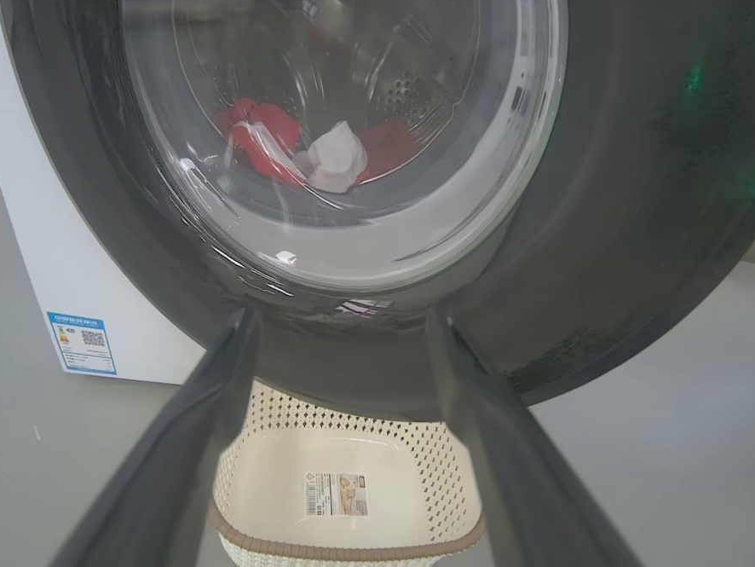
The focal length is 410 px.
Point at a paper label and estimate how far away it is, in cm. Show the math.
Location: (333, 491)
Edges: (304, 494), (366, 494)
Size in pixels = 366 - 304 = 62 px
True size ≈ 7.8 cm
Distance = focal length × true size / size in pixels = 410 × 7.8 / 62 = 51.6 cm
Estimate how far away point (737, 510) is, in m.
0.589
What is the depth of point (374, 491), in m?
0.520
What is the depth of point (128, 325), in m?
0.493
